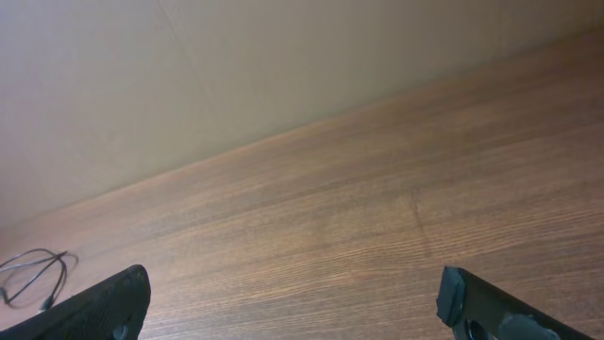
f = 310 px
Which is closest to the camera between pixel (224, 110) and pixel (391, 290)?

pixel (391, 290)

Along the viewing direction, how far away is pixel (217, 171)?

58.3 cm

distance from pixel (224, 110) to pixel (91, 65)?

25.8 cm

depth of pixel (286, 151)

54.6 cm

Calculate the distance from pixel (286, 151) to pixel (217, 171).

14.2 cm

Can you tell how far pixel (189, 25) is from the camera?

53.3 cm

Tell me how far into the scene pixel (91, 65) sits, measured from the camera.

57.2 cm

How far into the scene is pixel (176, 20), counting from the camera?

52.8 cm

